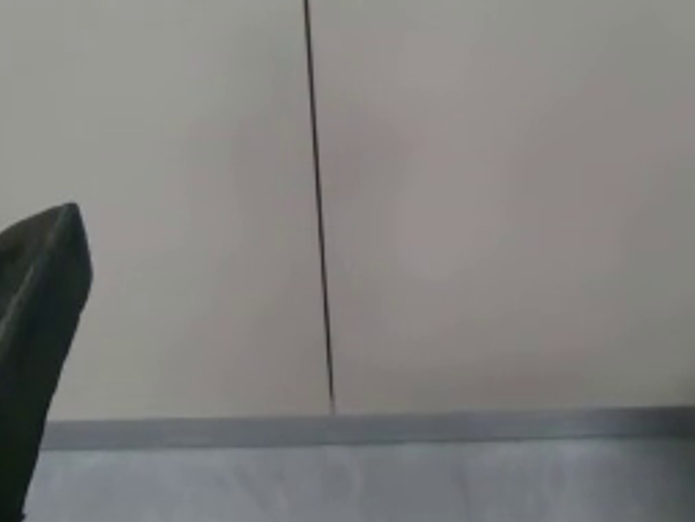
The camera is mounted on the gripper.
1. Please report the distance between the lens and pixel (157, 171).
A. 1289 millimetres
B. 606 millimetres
B.
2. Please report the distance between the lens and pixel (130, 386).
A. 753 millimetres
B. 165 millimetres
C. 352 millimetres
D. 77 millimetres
A.
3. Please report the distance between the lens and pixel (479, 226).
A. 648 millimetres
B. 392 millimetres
A.
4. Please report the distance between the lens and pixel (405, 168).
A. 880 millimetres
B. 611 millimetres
B.
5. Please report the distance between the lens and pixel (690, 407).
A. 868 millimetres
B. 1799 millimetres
A.
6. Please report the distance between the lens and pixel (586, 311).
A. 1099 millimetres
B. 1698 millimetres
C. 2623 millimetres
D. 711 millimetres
D.
